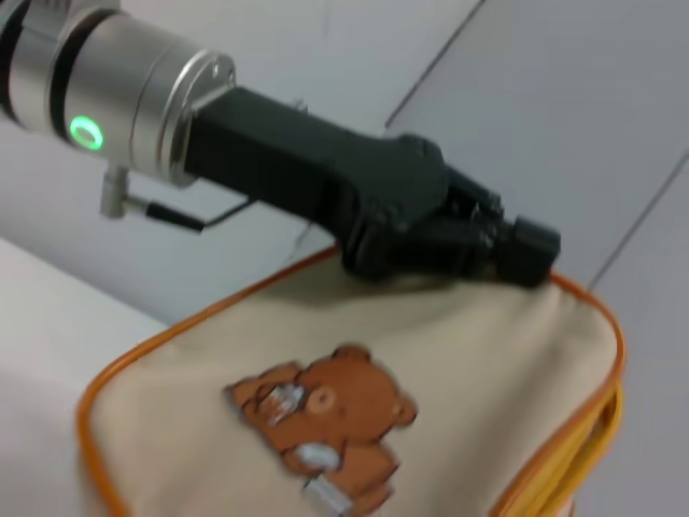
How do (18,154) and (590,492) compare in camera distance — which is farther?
(18,154)

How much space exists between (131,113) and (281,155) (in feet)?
0.177

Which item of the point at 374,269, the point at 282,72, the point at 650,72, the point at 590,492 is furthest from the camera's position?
the point at 282,72

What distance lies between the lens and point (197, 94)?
0.229 metres

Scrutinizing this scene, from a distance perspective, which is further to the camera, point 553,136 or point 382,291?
point 553,136

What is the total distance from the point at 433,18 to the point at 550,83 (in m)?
0.217

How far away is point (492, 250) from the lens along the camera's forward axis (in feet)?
0.743

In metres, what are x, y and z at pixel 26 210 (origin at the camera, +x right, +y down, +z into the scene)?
(-0.348, -0.053, 0.704)

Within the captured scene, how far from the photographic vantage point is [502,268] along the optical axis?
0.752ft

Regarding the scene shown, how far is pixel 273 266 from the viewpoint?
90.6 cm

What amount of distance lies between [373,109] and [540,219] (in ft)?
1.059

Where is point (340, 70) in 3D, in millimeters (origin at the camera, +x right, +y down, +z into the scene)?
(-14, -242, 836)

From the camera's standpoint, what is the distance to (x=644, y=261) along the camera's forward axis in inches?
22.45

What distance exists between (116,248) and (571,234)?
512 mm

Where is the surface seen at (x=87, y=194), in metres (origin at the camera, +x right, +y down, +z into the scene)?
(-0.294, -0.073, 0.732)

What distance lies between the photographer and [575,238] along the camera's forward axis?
0.621 metres

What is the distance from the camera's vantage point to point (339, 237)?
220 millimetres

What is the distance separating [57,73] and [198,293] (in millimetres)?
651

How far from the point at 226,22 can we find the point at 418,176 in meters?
0.580

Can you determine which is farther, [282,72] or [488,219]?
[282,72]

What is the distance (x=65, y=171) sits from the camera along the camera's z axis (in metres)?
0.707

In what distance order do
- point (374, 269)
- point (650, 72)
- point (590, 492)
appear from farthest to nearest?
1. point (650, 72)
2. point (590, 492)
3. point (374, 269)

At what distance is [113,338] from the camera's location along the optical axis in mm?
658
